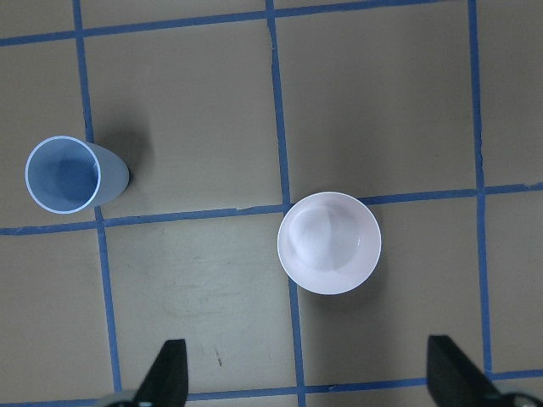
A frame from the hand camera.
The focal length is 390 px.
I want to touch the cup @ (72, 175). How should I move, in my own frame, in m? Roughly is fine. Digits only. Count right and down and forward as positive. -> (-0.26, -0.06, +0.32)
